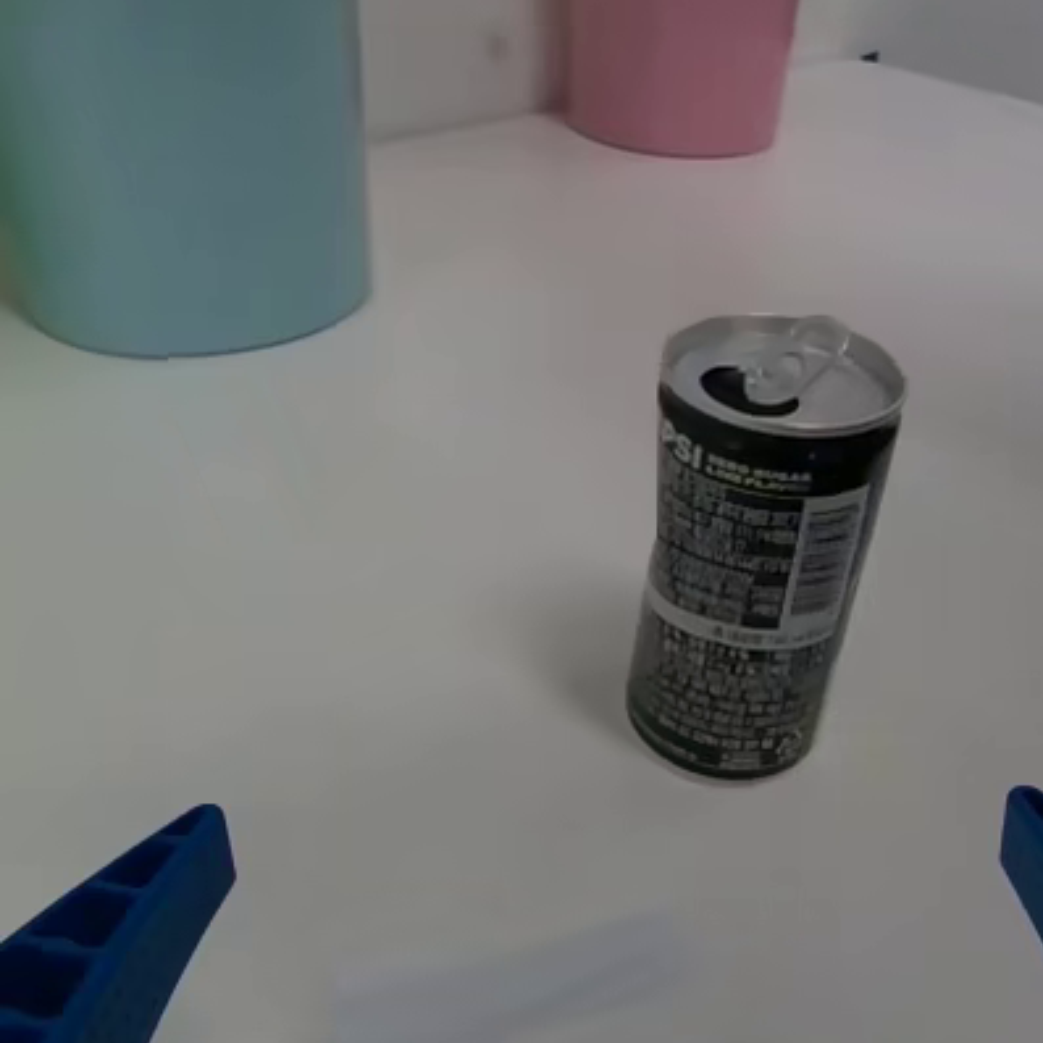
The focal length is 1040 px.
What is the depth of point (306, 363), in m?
0.42
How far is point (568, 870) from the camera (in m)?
0.23
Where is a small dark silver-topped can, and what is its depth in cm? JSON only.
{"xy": [773, 474], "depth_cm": 20.3}
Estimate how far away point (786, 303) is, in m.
0.50
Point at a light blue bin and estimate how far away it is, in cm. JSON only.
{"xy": [182, 114], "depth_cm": 36.4}
